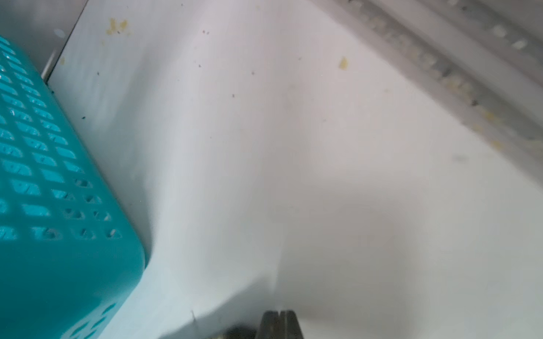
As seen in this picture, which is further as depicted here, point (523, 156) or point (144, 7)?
point (144, 7)

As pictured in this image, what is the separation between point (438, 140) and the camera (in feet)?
0.279

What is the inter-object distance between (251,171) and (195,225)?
0.128 feet

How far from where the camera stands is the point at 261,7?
117mm

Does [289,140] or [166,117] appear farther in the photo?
[166,117]

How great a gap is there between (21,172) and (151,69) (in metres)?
0.075

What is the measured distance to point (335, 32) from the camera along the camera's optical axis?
4.05 inches

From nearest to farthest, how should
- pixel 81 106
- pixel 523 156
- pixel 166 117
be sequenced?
1. pixel 523 156
2. pixel 166 117
3. pixel 81 106

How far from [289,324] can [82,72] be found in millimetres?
191

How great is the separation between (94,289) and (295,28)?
0.129 meters

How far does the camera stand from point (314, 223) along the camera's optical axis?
0.324 feet

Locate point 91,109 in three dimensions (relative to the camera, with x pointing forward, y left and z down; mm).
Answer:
(161, 114, -35)

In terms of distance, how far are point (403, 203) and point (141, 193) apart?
0.423ft

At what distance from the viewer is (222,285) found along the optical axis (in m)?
0.113

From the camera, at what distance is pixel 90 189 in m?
0.126

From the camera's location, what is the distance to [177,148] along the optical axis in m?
0.130

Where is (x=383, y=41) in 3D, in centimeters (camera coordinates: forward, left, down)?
(9.5, -4.2, -4.5)

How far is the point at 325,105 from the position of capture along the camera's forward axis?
0.333 ft

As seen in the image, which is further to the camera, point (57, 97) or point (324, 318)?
point (57, 97)

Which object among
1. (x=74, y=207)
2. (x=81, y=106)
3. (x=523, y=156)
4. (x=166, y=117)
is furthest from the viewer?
(x=81, y=106)

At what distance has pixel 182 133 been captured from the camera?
0.425 feet

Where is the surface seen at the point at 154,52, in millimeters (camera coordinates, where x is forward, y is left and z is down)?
(142, 65, -60)

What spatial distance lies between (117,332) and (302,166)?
0.138m
